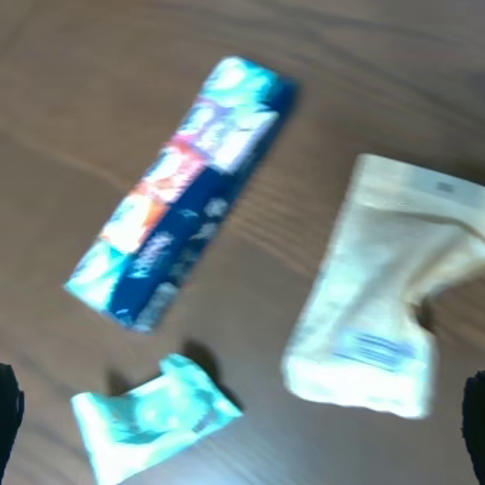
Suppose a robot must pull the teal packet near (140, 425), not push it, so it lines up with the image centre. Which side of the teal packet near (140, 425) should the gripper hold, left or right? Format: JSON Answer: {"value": "right"}
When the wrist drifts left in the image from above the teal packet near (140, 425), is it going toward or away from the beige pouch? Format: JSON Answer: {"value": "away from"}
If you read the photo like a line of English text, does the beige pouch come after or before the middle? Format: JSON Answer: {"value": "after"}
